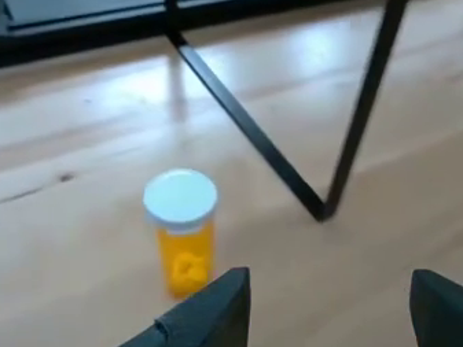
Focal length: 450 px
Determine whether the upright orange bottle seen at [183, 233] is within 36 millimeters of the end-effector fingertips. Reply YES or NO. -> NO
